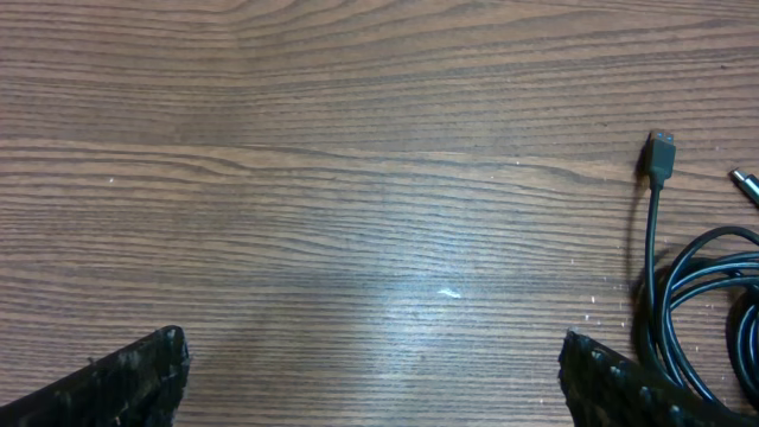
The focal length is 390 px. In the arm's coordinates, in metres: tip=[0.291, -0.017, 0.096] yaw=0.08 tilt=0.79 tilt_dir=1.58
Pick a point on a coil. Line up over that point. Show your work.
Coil: pixel (694, 279)
Where the gripper would land: (363, 347)
Offset right in the image ≈ 0.175 m
Offset up in the image ≈ 0.036 m
Image right, in the arm's axes = (cos(yaw), sin(yaw)) = (cos(0.08), sin(0.08)) = (0.997, 0.080)
Image up, in the arm's axes = (-sin(yaw), cos(yaw)) = (-0.080, 0.997)
Move = offset right × image right + offset up × image up = 0.175 × (0.997, 0.080) + 0.036 × (-0.080, 0.997) = (0.172, 0.050) m
Target = tip + move = (0.291, -0.017) + (0.172, 0.050) = (0.463, 0.033) m
Length of the move = √(0.172² + 0.050²) = 0.179 m
Lined up before moving (within 0.02 m)? 0.179 ≥ 0.02, so no
